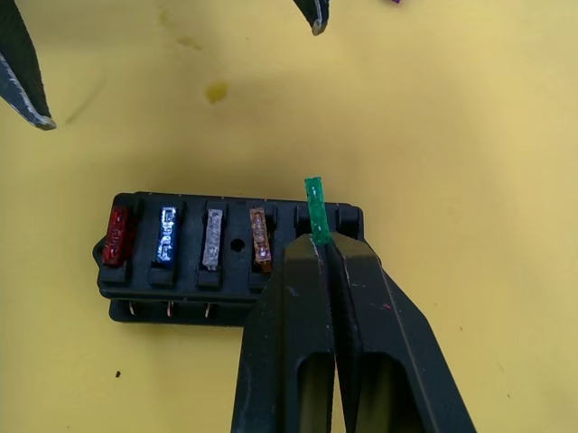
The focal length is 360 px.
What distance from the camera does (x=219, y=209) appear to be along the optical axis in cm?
12.6

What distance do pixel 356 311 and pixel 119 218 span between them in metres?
0.09

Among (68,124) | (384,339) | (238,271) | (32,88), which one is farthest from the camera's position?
(68,124)

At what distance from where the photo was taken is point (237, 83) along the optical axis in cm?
17.1

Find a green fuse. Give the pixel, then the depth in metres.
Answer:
[316, 212], 0.101 metres

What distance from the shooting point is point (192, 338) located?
0.443 feet

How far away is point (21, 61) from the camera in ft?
0.30

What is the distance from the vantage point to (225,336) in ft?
0.45

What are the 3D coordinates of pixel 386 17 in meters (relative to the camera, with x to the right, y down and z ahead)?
(0.054, -0.109, 0.190)

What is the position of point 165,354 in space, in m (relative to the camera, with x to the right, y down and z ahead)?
(-0.045, 0.050, 0.132)

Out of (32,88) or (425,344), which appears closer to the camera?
(425,344)

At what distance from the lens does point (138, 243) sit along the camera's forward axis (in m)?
0.12

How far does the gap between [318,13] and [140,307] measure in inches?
4.49

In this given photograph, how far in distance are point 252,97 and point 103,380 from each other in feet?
0.43

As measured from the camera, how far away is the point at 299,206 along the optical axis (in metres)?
0.13

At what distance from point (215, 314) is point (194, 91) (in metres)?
0.10

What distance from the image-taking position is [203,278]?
11.7cm

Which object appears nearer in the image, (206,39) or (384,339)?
(384,339)

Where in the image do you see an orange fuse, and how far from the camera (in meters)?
[261,238], 0.121 meters
